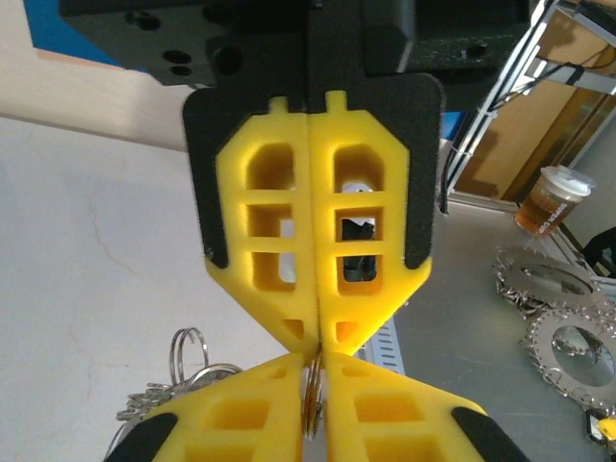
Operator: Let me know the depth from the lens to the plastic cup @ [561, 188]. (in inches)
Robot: 28 inches
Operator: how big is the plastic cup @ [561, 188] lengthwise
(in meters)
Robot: 0.14 meters
